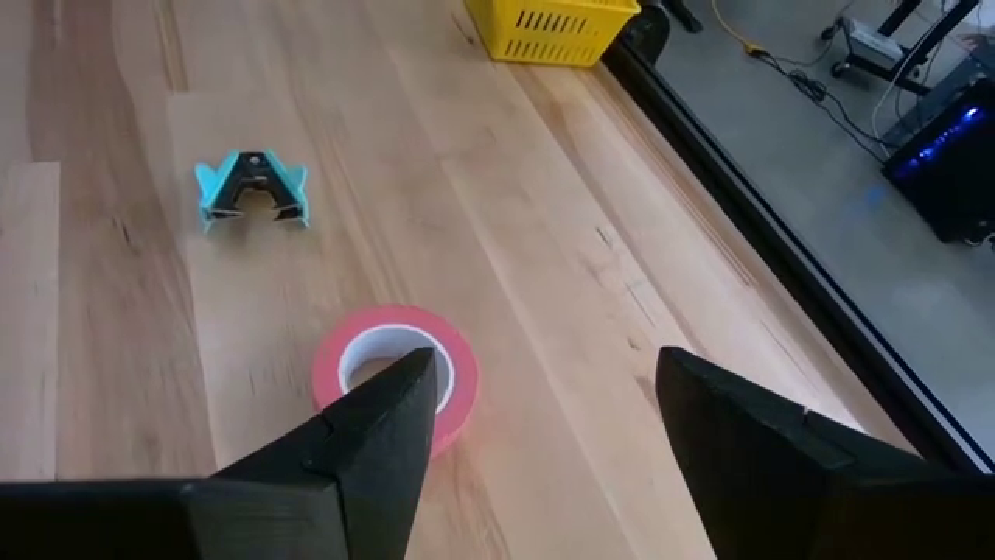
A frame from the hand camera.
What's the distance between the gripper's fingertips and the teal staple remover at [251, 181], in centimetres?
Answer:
19.2 cm
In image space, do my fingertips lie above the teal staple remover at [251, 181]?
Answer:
no
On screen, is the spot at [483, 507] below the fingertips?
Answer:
yes
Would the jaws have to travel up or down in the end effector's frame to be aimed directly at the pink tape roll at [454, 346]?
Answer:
down
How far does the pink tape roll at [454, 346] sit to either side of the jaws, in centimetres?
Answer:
left 3.3 cm
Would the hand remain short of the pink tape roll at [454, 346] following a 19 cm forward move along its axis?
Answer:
no
